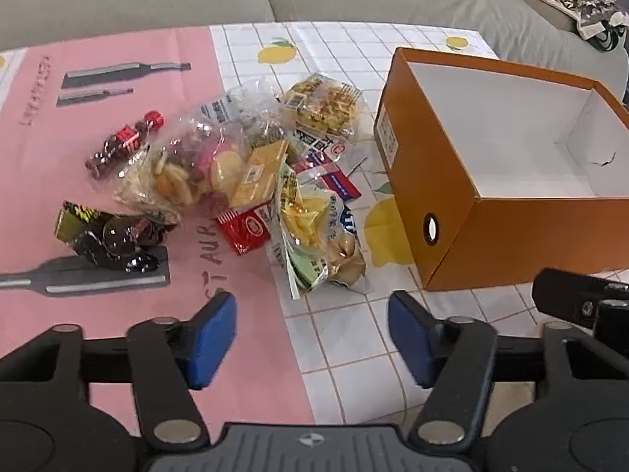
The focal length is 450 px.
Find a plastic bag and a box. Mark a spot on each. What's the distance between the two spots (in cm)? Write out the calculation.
Plastic bag: at (326, 106), depth ≈ 48.4 cm
Box: at (520, 171), depth ≈ 50.7 cm
Offset in the image plane ≈ 24.9 cm
Depth offset = 50.7 − 48.4 = 2.3 cm
Total distance = √(offset in the image plane² + depth offset²) = √(24.9² + 2.3²) = 25.0 cm
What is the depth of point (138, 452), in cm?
5.4
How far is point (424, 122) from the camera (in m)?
0.370
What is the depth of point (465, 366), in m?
0.079
